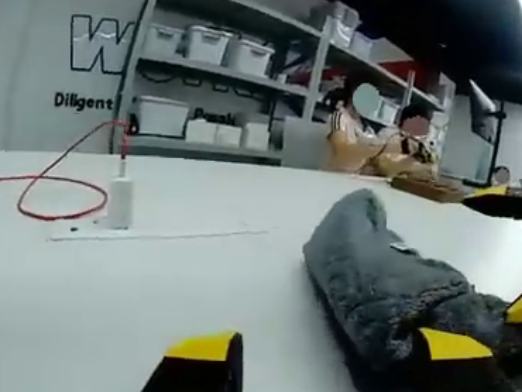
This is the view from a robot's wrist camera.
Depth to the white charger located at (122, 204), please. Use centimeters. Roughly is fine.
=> 32 centimeters
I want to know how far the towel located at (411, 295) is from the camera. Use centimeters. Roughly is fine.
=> 15 centimeters
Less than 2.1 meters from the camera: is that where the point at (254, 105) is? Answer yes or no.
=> No
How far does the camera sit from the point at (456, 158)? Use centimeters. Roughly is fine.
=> 439 centimeters
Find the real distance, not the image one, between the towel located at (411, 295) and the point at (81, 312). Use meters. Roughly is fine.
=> 0.22 meters
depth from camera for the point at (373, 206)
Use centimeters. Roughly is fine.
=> 29 centimeters
